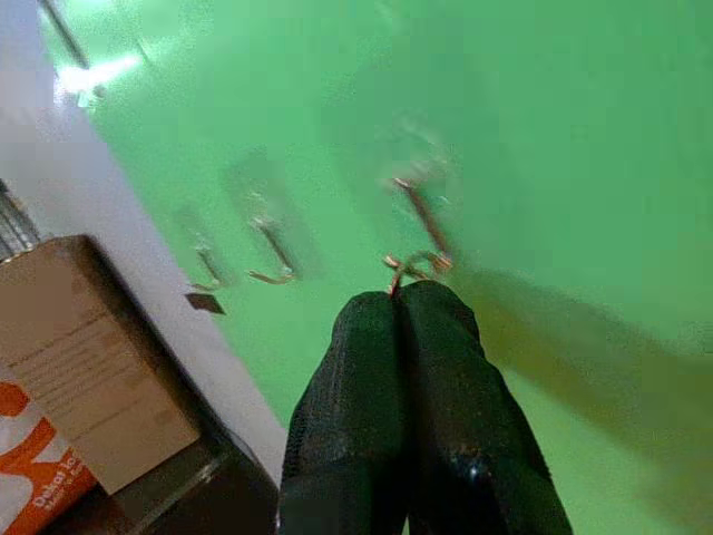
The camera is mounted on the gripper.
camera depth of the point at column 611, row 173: 0.071 m
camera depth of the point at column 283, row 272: 0.190 m
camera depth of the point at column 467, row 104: 0.084 m
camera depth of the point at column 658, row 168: 0.066 m
